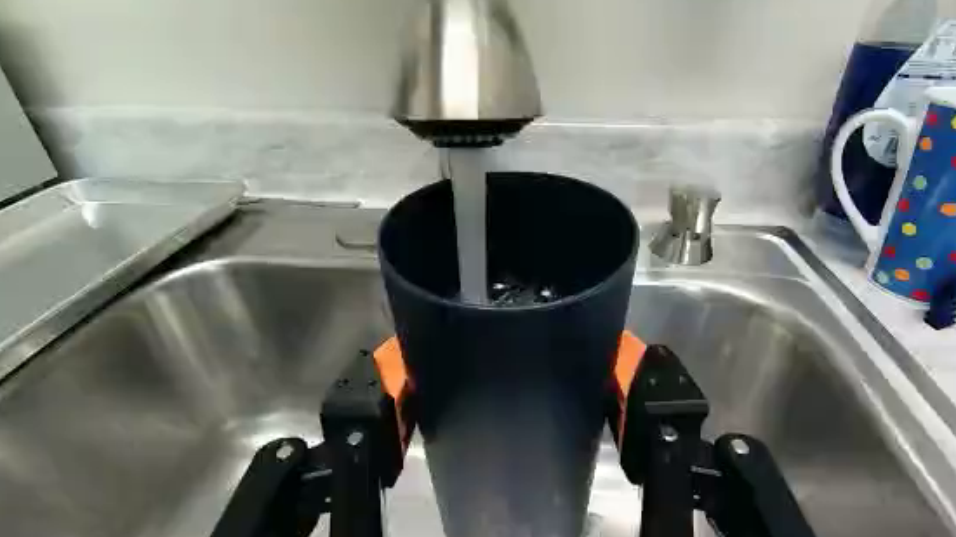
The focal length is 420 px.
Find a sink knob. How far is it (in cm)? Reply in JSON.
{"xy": [687, 225], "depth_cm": 34.6}
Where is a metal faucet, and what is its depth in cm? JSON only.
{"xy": [466, 58], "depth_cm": 12.5}
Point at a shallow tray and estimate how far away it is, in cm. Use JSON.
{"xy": [65, 275], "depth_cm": 36.2}
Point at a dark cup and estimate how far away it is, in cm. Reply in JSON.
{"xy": [520, 414], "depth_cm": 10.1}
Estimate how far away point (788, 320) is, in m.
0.29
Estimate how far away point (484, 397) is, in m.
0.10
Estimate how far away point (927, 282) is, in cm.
29.5
